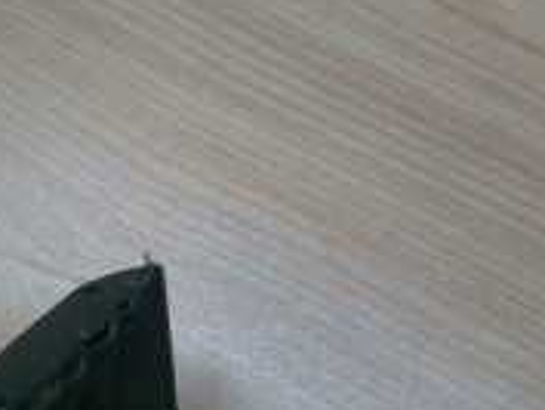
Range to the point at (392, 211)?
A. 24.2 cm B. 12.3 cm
B.
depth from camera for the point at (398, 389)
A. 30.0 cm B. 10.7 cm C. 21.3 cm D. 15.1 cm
B.
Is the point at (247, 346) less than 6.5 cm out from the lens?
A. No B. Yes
A.
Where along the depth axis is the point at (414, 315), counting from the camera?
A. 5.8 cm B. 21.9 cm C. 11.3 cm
C.
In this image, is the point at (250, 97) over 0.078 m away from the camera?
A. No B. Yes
B.
